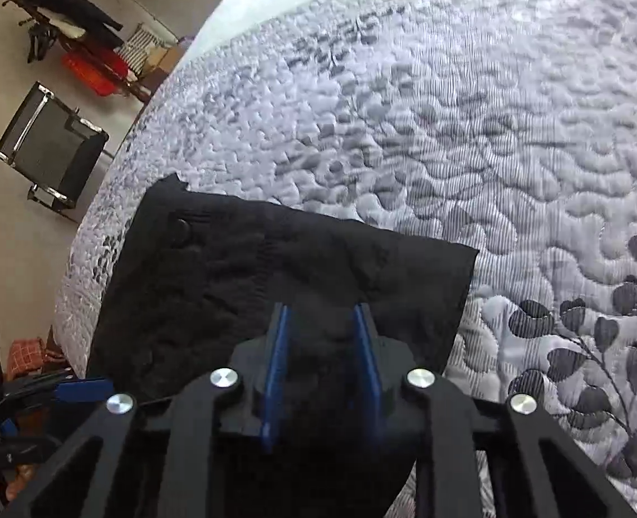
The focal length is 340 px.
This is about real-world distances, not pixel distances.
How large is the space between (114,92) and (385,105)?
2290 mm

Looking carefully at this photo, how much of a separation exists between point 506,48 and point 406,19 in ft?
0.528

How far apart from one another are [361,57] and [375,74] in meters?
0.054

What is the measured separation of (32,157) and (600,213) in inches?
79.12

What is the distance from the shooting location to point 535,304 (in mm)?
158

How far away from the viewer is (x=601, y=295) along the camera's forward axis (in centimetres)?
13.6

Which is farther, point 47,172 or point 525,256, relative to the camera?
point 47,172

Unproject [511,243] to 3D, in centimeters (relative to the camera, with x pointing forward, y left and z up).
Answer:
(17.9, -11.4, 0.7)

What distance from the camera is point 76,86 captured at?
5.381 ft

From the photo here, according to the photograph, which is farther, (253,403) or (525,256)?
(525,256)

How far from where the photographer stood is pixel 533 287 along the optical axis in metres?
0.162

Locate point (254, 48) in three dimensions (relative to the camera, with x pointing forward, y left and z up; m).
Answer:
(0.544, 0.121, 0.391)

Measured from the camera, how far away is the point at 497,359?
0.527 ft

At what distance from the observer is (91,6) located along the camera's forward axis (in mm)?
1208

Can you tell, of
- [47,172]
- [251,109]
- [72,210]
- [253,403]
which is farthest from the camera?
[72,210]

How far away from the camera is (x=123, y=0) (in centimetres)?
167.2

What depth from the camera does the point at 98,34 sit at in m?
1.371

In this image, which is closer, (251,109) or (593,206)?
(593,206)

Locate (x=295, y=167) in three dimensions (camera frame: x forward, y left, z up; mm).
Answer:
(326, 22, 90)

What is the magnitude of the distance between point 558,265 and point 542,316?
3.0cm

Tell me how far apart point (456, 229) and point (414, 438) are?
16.2cm

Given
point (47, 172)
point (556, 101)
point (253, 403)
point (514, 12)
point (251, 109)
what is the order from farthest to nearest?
point (47, 172)
point (251, 109)
point (514, 12)
point (556, 101)
point (253, 403)

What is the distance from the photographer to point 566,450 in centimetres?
5.2
